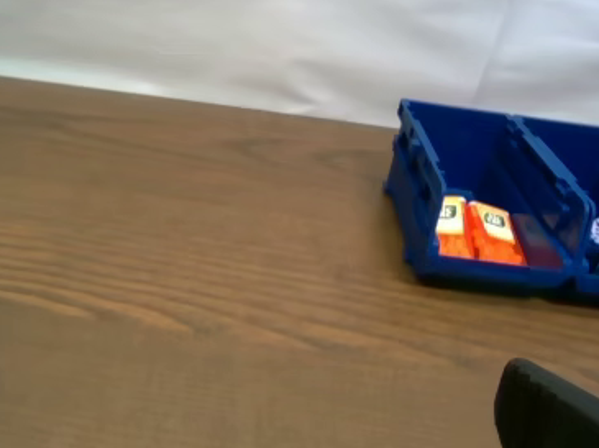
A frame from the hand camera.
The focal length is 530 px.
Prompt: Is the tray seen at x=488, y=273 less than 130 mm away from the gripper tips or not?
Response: no

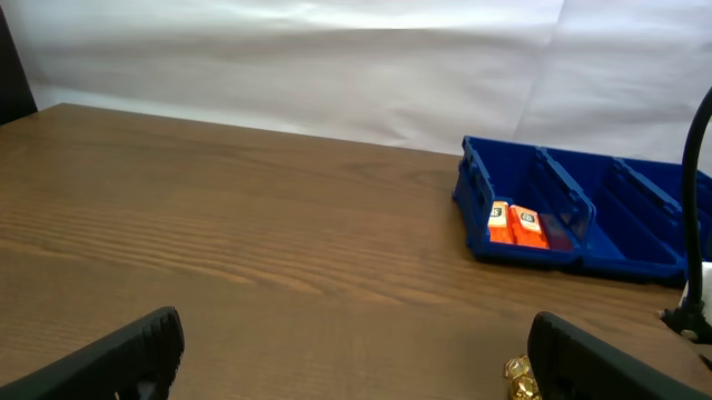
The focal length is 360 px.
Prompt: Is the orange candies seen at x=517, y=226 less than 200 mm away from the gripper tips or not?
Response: no

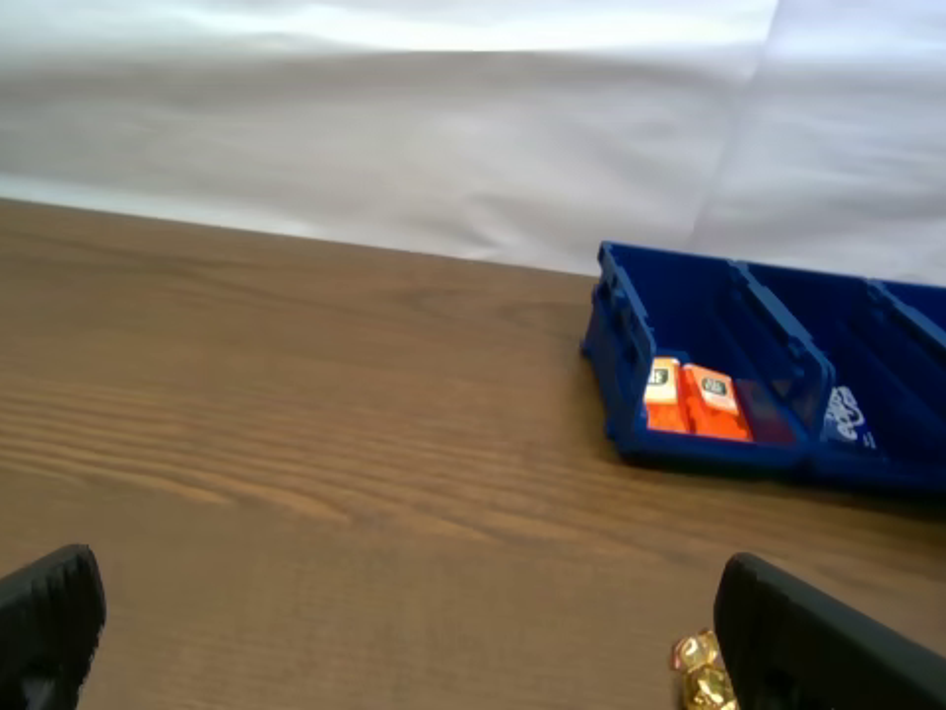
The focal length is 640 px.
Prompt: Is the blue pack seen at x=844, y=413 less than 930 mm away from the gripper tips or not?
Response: yes

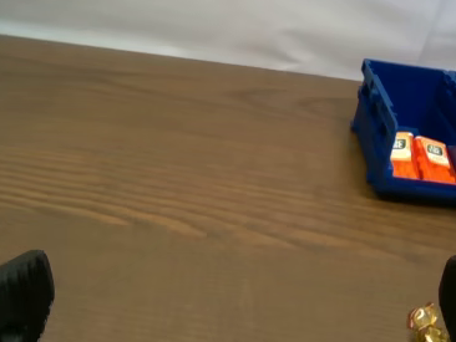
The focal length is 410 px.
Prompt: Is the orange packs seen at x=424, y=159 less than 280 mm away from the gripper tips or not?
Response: no

